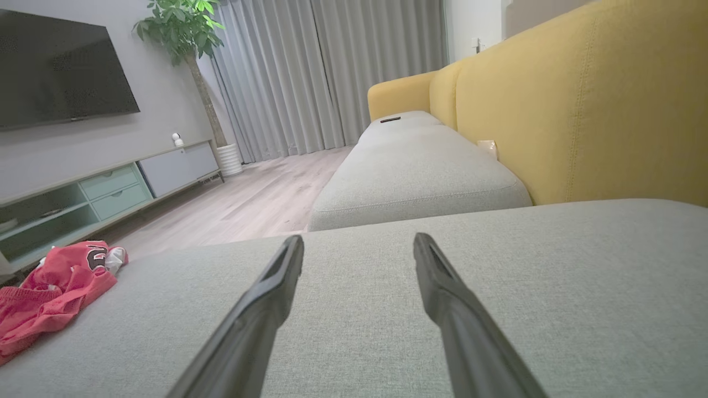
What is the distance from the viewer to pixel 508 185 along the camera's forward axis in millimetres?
643

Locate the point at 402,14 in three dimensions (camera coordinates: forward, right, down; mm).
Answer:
(3137, 562, -2422)

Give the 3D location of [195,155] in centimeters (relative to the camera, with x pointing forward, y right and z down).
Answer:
(273.4, -160.5, -67.1)

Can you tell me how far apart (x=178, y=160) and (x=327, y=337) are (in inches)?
111.88

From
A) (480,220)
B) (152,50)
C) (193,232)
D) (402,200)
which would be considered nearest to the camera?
(480,220)

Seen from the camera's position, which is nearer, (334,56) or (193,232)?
(193,232)

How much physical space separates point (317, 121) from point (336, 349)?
3885mm

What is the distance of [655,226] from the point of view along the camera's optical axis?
0.319 meters

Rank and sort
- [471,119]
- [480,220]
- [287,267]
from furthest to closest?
[471,119] → [480,220] → [287,267]

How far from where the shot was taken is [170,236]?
5.882 feet

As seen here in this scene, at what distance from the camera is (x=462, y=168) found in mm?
723

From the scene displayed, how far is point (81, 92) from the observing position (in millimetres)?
1959

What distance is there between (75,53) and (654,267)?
319.8cm

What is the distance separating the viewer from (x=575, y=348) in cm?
20.0

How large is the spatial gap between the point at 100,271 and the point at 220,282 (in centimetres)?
27.2

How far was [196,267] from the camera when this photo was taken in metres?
0.454

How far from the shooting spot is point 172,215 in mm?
2294

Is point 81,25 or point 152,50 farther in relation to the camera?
point 152,50

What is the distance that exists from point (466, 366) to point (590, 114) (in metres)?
0.623

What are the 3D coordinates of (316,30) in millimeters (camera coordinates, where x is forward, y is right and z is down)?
(3308, -470, -2346)

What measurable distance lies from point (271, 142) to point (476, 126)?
11.255 feet

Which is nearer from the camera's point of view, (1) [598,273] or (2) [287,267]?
(2) [287,267]

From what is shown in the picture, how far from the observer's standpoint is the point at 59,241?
1.619 m
